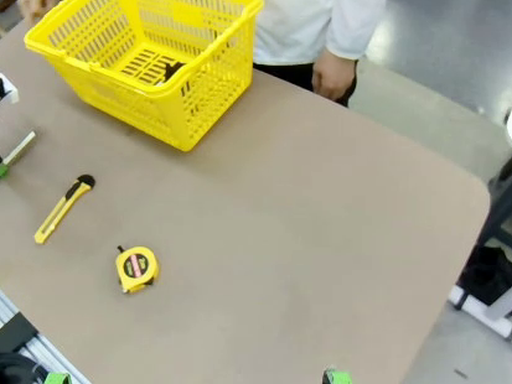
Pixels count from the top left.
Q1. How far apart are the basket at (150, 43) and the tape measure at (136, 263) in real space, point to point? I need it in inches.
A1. From the basket at (150, 43) to the tape measure at (136, 263) it is 19.5 inches.

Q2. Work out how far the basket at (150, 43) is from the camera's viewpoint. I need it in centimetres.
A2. The basket at (150, 43) is at a depth of 86.8 centimetres.

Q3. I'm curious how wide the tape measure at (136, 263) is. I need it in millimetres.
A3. A grasp on the tape measure at (136, 263) requires a jaw opening of about 61 millimetres.

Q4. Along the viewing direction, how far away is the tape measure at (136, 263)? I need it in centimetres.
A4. Seen from the camera, the tape measure at (136, 263) lies at a depth of 64.8 centimetres.

